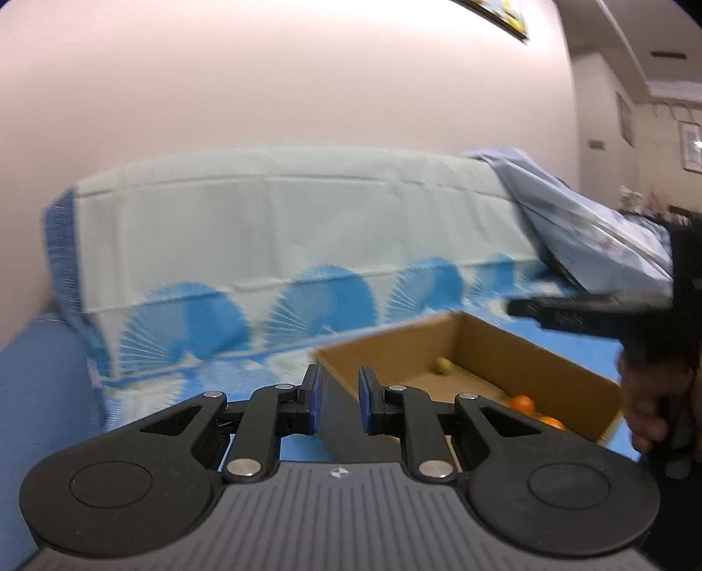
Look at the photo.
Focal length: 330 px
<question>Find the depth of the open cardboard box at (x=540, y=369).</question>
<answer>I'd estimate 40.1 cm.</answer>
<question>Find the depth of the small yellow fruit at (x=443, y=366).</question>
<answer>I'd estimate 53.6 cm.</answer>
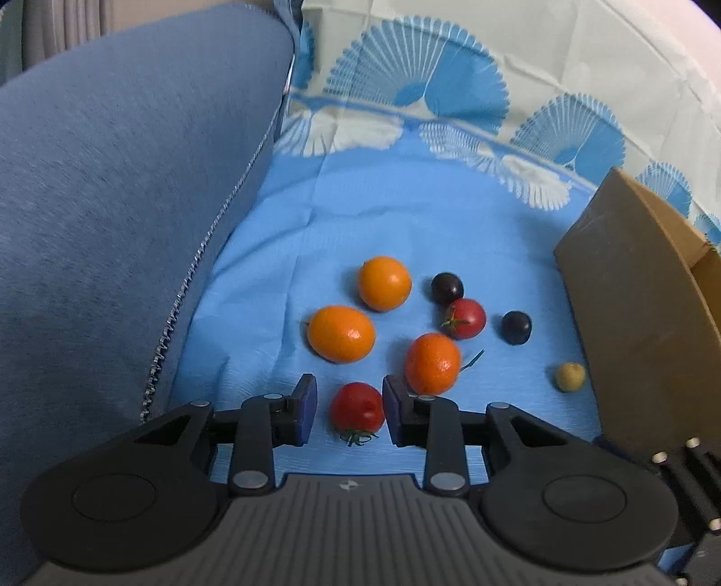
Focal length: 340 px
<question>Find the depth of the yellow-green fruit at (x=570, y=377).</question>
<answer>I'd estimate 22.7 cm.</answer>
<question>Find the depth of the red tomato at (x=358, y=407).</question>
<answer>I'd estimate 17.5 cm.</answer>
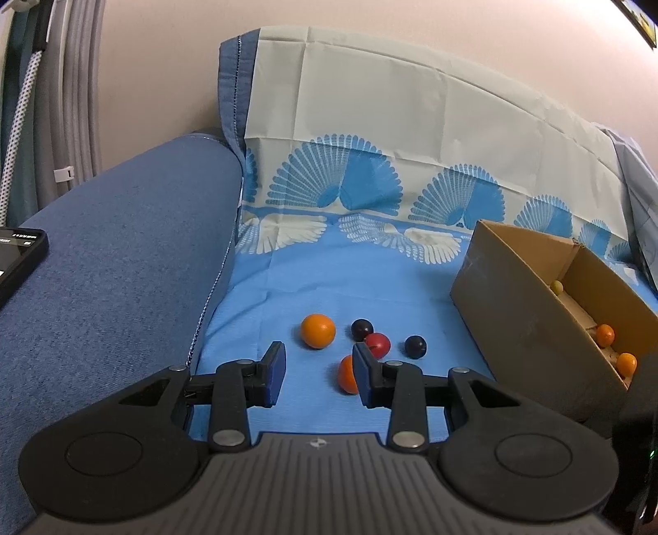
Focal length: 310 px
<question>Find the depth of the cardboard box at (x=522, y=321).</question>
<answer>I'd estimate 29.3 cm.</answer>
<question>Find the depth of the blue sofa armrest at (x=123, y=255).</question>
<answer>I'd estimate 18.1 cm.</answer>
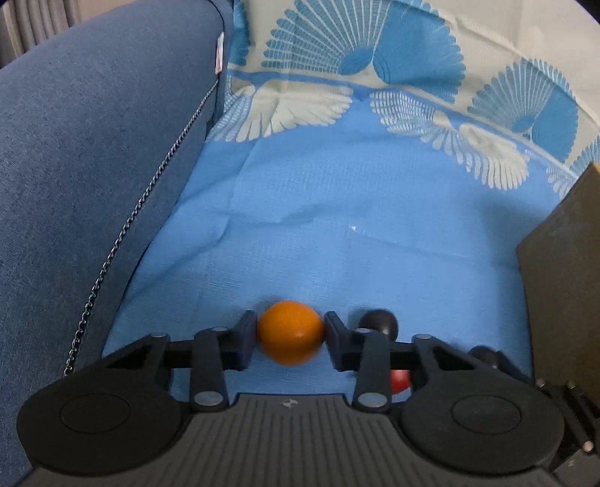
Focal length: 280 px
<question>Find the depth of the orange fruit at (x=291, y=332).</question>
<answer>I'd estimate 12.9 cm.</answer>
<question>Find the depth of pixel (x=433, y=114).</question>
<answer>I'd estimate 33.0 cm.</answer>
